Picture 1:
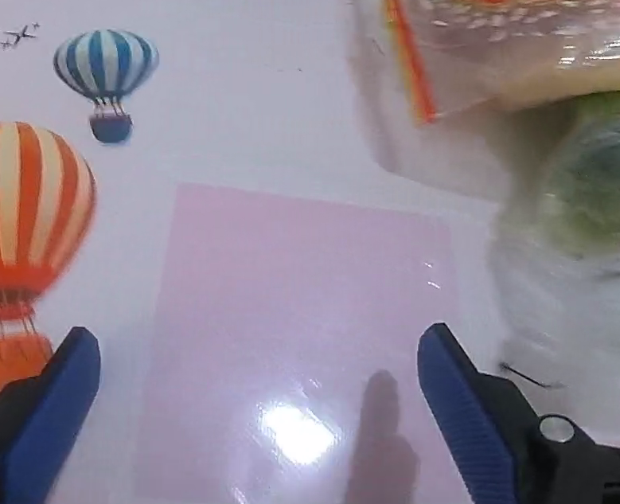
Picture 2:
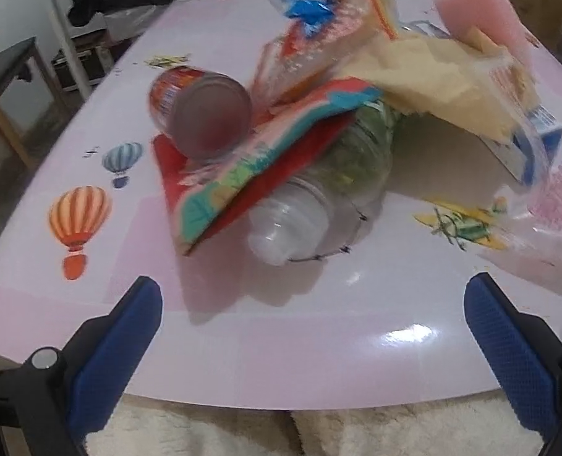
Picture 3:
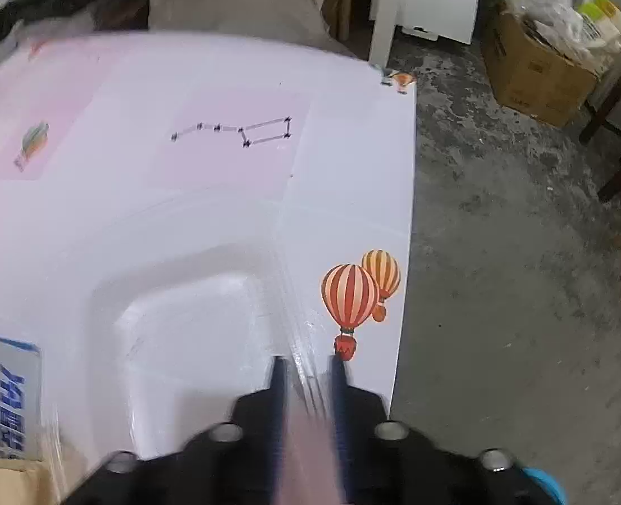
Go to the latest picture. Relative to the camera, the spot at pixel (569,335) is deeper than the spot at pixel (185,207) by 446 millimetres.
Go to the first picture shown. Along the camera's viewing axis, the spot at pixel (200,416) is 118 millimetres out.
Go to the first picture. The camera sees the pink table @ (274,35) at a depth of 198 millimetres.
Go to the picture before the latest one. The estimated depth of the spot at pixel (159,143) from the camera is 319 millimetres.
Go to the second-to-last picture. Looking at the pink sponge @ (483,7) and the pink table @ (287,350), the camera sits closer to the pink table.
